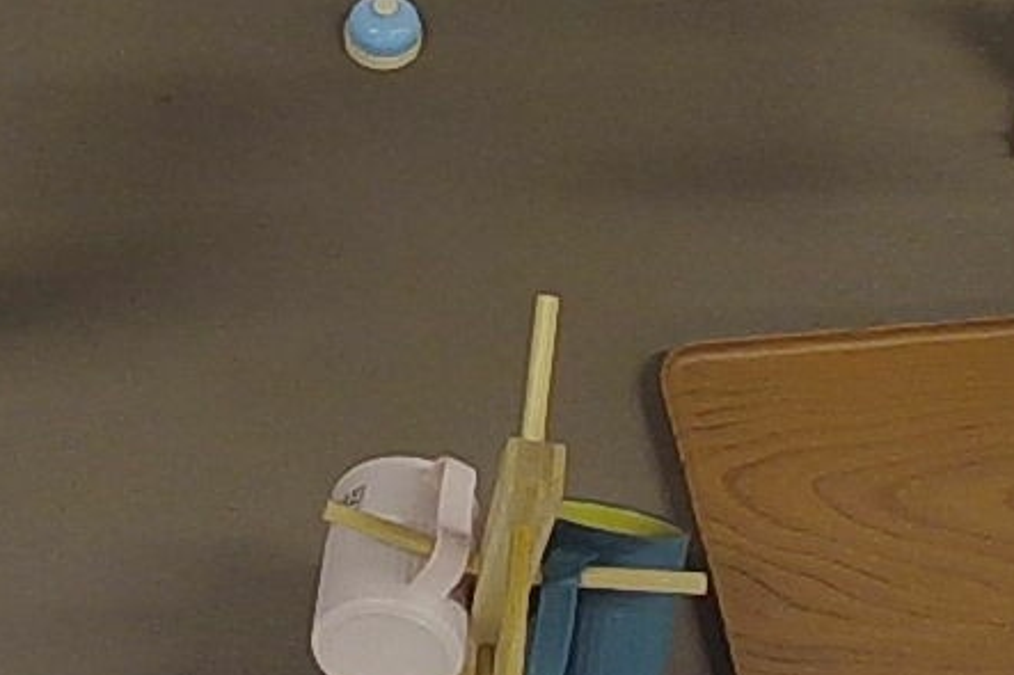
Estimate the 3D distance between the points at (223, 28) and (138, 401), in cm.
34.7
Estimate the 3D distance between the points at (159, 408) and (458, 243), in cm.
25.4
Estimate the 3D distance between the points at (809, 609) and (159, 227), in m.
0.520
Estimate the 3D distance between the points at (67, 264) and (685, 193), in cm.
47.1
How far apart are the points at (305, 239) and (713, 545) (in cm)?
35.9
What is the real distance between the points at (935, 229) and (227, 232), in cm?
53.2
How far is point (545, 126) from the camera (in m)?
1.118
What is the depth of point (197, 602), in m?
0.891
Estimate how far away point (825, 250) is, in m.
1.049
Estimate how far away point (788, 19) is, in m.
1.179
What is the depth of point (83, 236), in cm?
104.8
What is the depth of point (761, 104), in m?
1.135
